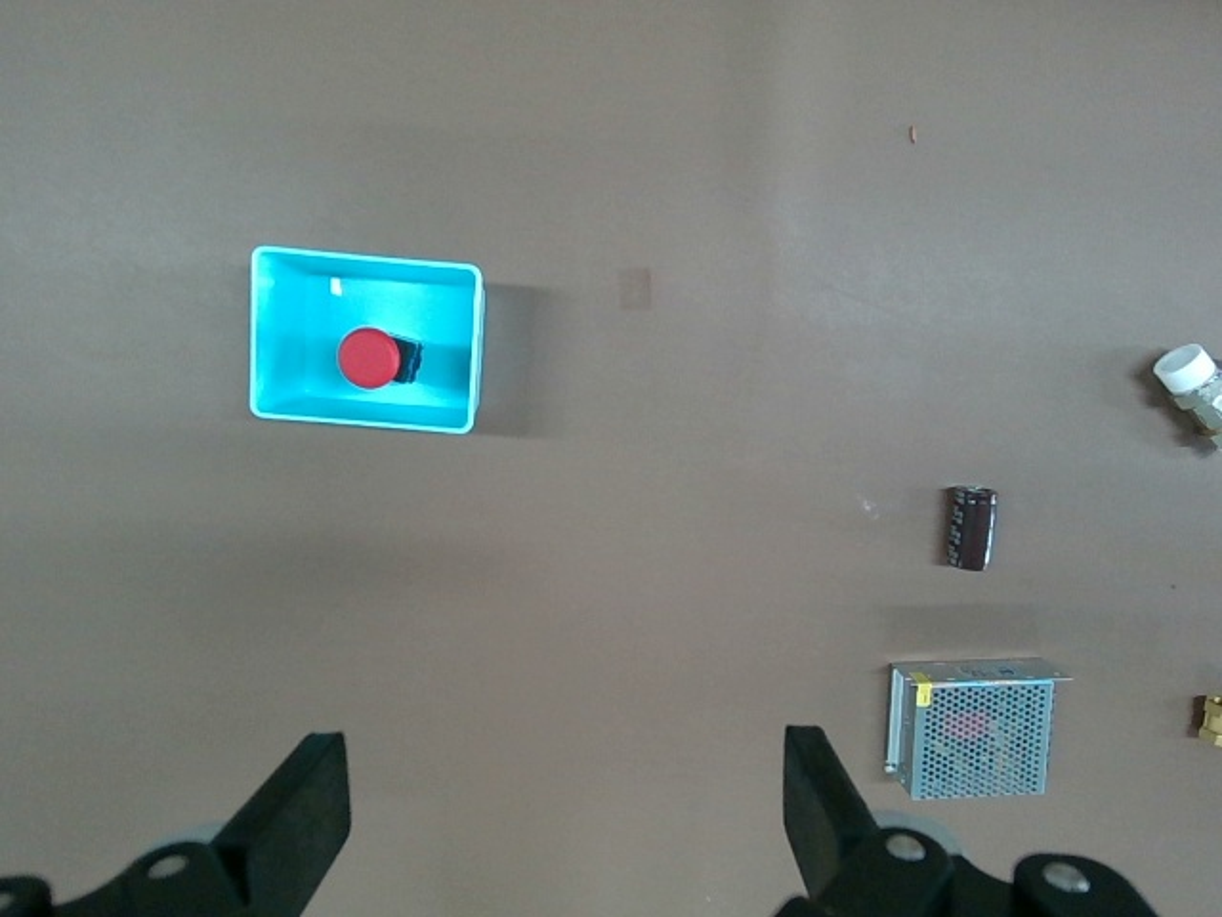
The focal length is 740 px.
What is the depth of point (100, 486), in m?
0.550
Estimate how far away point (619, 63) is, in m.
0.517
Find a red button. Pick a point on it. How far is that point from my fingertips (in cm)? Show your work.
Where the fingertips would meet: pixel (570, 746), depth ≈ 16.4 cm
Red button: pixel (371, 362), depth ≈ 46.9 cm
Ahead = object depth - fingertip depth = 46.9 - 16.4 = 30.5 cm
Right of the fingertips ≈ -14.5 cm
Down from the fingertips ≈ -12.9 cm
Straight-line distance = sqrt(ahead^2 + right^2 + down^2) = sqrt(30.5^2 + (-14.5)^2 + (-12.9)^2) = 36.2 cm
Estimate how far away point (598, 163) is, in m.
0.528
